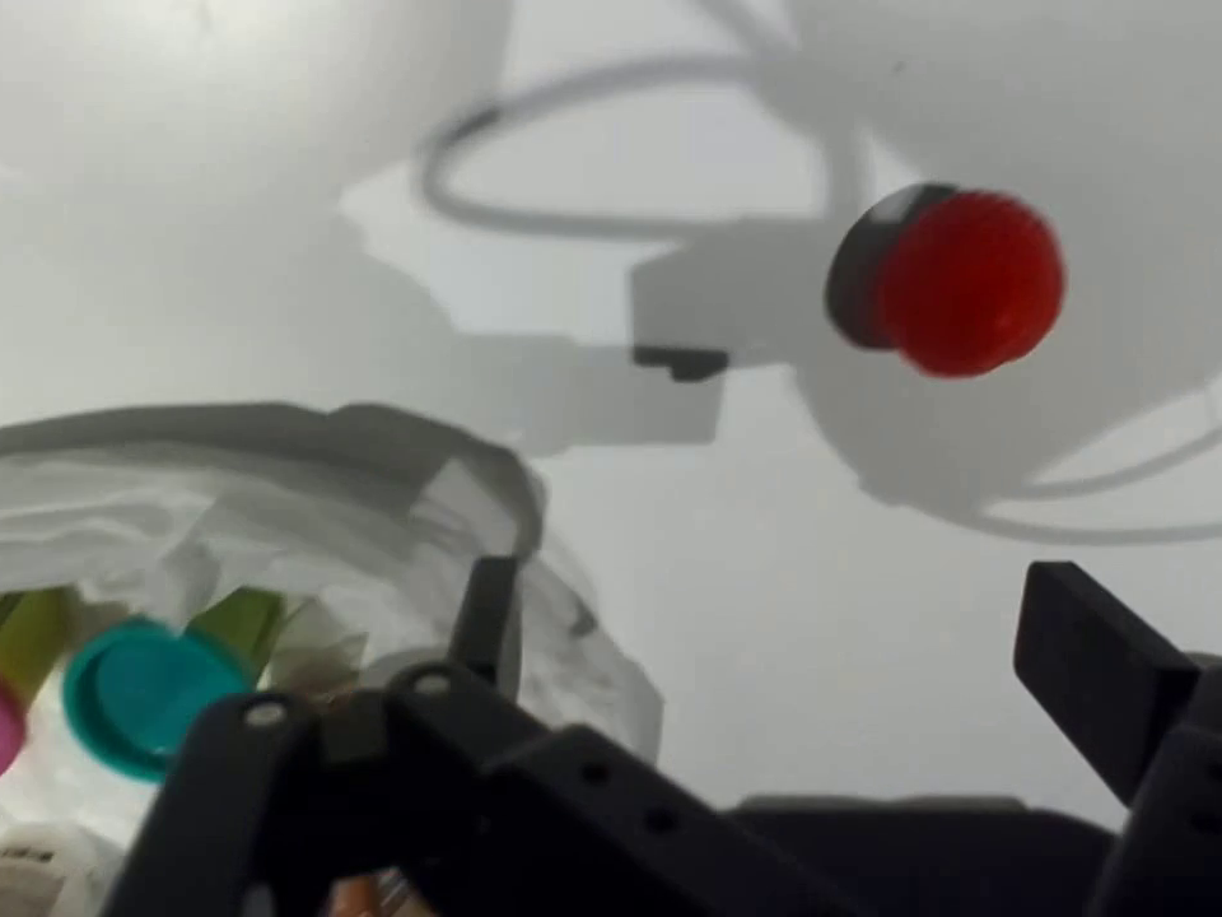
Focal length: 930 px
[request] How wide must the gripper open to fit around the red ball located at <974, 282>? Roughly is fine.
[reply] roughly 47 mm
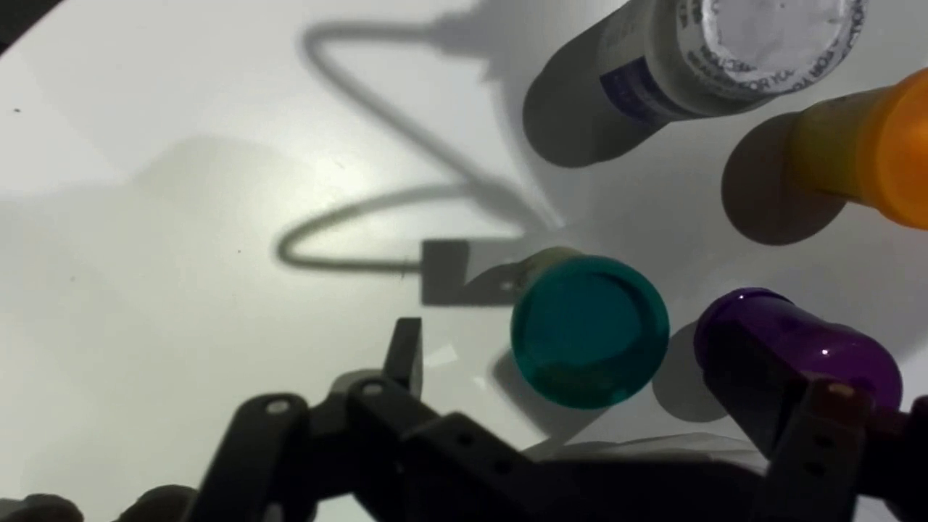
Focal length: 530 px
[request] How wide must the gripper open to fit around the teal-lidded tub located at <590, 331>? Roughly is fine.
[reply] roughly 51 mm
